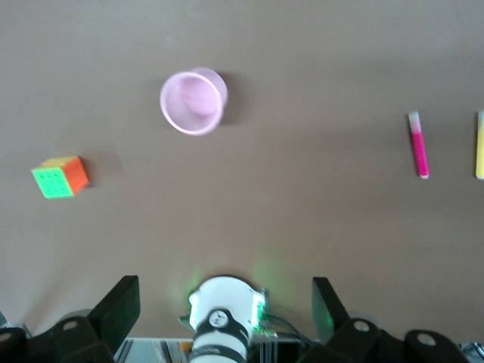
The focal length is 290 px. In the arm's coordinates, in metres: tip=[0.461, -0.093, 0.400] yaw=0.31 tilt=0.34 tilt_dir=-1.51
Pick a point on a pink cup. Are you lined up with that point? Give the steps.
Pink cup: at (193, 94)
Spot straight below the gripper: (256, 129)
Error right in the picture ≈ -0.108 m
Error up in the picture ≈ 0.064 m
Picture right, in the arm's axes = (cos(yaw), sin(yaw)) = (cos(0.31), sin(0.31)) = (0.952, 0.305)
Picture up, in the arm's axes = (-sin(yaw), cos(yaw)) = (-0.305, 0.952)
Move = error right × picture right + error up × picture up = -0.108 × (0.952, 0.305) + 0.064 × (-0.305, 0.952) = (-0.122, 0.028) m
Target = tip + move = (0.461, -0.093) + (-0.122, 0.028) = (0.339, -0.065) m
Distance to move = √((-0.122)² + 0.028²) = 0.125 m
Lined up (within 0.02 m)? 0.125 ≥ 0.02, so no
